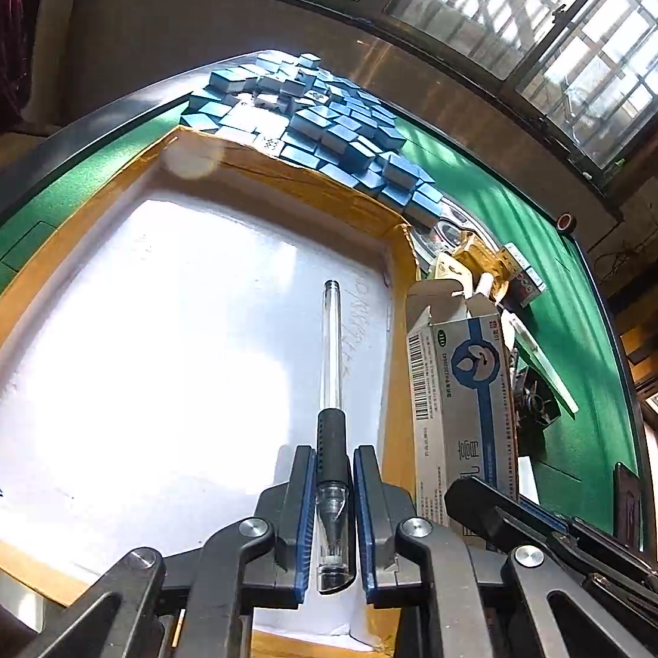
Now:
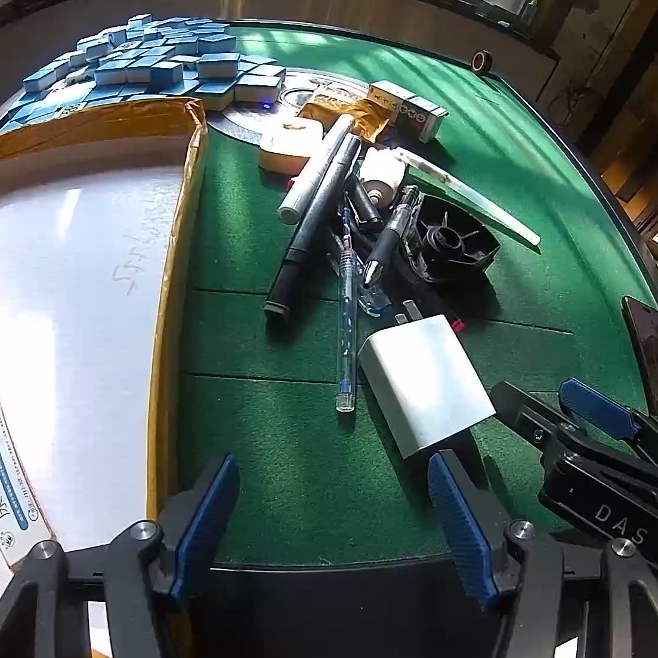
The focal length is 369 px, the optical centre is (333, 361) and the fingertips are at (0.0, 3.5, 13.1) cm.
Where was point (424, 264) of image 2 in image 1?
[518, 416]
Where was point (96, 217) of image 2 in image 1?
[309, 287]
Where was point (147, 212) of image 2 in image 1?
[353, 306]
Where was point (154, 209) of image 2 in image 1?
[358, 305]
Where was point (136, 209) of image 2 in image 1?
[344, 298]
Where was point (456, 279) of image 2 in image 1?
[527, 429]
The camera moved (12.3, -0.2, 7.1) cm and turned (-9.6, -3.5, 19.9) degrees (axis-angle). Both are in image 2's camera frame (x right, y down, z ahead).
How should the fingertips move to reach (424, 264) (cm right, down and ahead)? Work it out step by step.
Same point in image 1: (518, 416)
Lens distortion: too large to triangulate
Estimated depth ≈ 20.7 cm
Right of the camera ≈ 5.4 cm
Down from the camera ≈ -5.7 cm
Offset = (right, down, depth) - fingertips = (5.4, -5.7, 20.7) - (0.0, 3.5, 13.1) = (5.4, -9.2, 7.6) cm
Between the fingers? no
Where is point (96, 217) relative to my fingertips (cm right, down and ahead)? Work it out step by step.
Same point in image 1: (309, 287)
Lens distortion: too large to triangulate
Estimated depth ≈ 18.2 cm
Right of the camera ≈ -14.8 cm
Down from the camera ≈ -9.0 cm
Offset = (right, down, depth) - fingertips = (-14.8, -9.0, 18.2) - (0.0, 3.5, 13.1) = (-14.8, -12.5, 5.1) cm
Between the fingers? no
